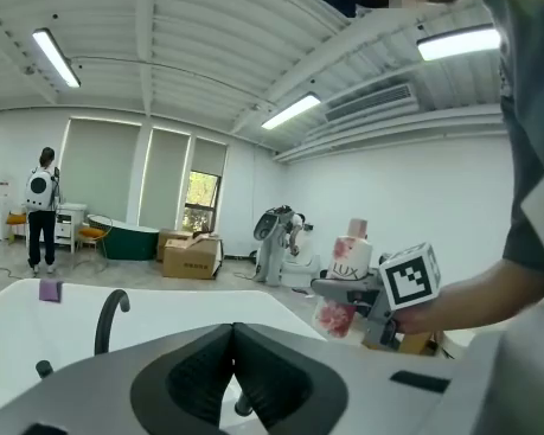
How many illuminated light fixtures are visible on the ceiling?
There are three illuminated light fixtures on the ceiling.
How long would a straight line from the bottle near column 350, row 255 to the point at column 113, row 266 be in m? A rough figure will do. Return JSON.
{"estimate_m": 2.9}
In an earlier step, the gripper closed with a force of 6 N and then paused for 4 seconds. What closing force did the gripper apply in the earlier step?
The gripper applied a closing force of 6 N.
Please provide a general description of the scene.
The photo shows a bright indoor room with white walls and a ribbed ceiling, with a white basin or tub and a dark curved faucet in the foreground. On the right, a person's arm is beside a device bearing a black-and-white square marker, near a bottle with a floral label. In the background, a person with a white backpack stands near the windows, and cardboard boxes rest on the floor.
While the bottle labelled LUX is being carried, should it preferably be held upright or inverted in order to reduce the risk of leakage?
Upright
